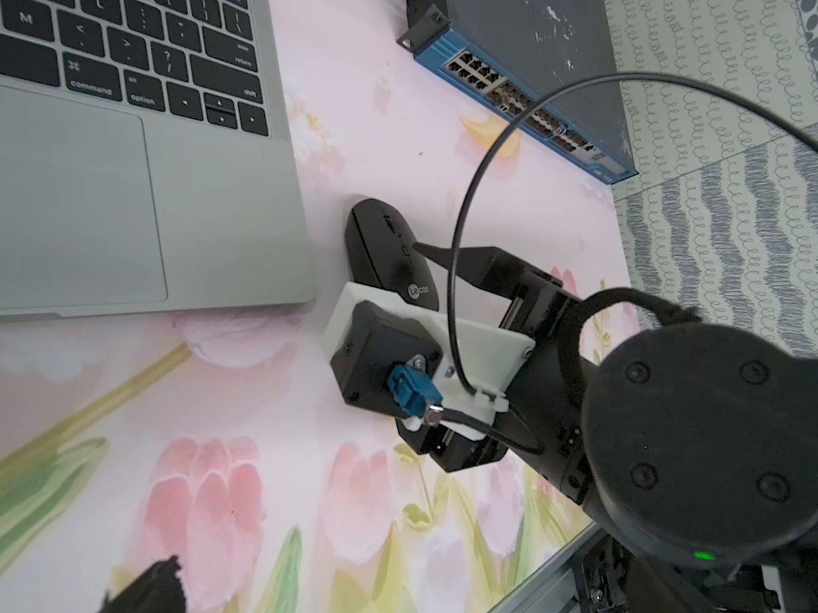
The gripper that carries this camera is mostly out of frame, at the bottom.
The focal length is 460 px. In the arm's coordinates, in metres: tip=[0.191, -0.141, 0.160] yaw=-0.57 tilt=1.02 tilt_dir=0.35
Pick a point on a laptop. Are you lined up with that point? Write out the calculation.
Laptop: pixel (24, 139)
Going straight down, the gripper lands at: (158, 521)
Gap right in the image ≈ -0.071 m
Gap up in the image ≈ 0.142 m
Image right, in the arm's axes = (cos(yaw), sin(yaw)) = (cos(-0.57), sin(-0.57)) = (0.842, -0.540)
Image up, in the arm's axes = (-sin(yaw), cos(yaw)) = (0.540, 0.842)
Move = gap right × image right + gap up × image up = -0.071 × (0.842, -0.540) + 0.142 × (0.540, 0.842) = (0.017, 0.158) m
New position = tip + move = (0.191, -0.141) + (0.017, 0.158) = (0.208, 0.017) m
Length of the move = √(0.017² + 0.158²) = 0.159 m
Lined up (within 0.02 m)? 0.159 ≥ 0.02, so no
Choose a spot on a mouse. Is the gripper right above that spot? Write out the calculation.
Mouse: pixel (389, 267)
Going straight down, the gripper lands at: (158, 521)
Gap right in the image ≈ 0.113 m
Gap up in the image ≈ 0.137 m
Image right, in the arm's axes = (cos(yaw), sin(yaw)) = (cos(-0.57), sin(-0.57)) = (0.842, -0.540)
Image up, in the arm's axes = (-sin(yaw), cos(yaw)) = (0.540, 0.842)
Move = gap right × image right + gap up × image up = 0.113 × (0.842, -0.540) + 0.137 × (0.540, 0.842) = (0.169, 0.054) m
New position = tip + move = (0.191, -0.141) + (0.169, 0.054) = (0.360, -0.087) m
Length of the move = √(0.169² + 0.054²) = 0.177 m
Lined up (within 0.02 m)? 0.177 ≥ 0.02, so no
